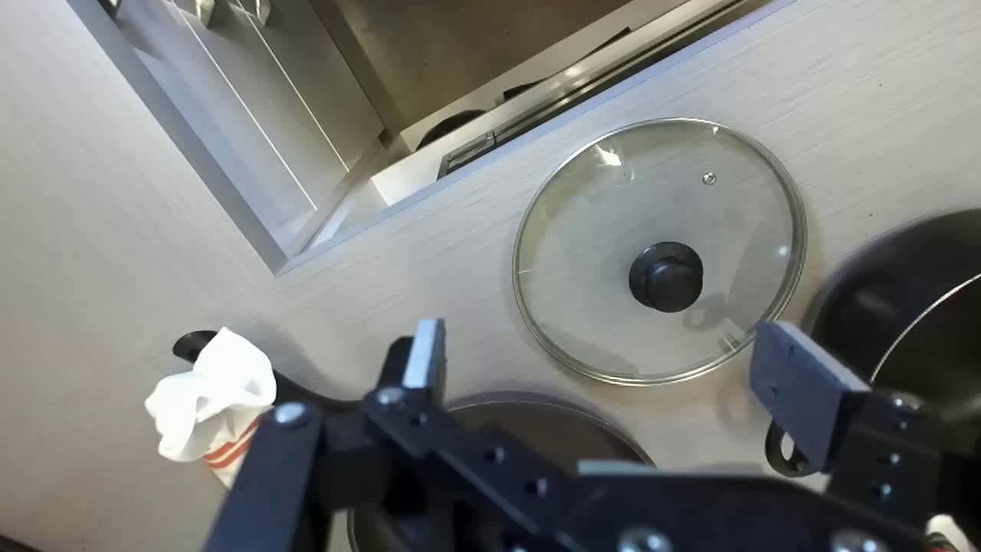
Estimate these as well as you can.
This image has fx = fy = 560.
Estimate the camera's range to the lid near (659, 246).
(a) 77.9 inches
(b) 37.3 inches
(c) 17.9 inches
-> c
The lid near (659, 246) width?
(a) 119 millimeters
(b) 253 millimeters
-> b
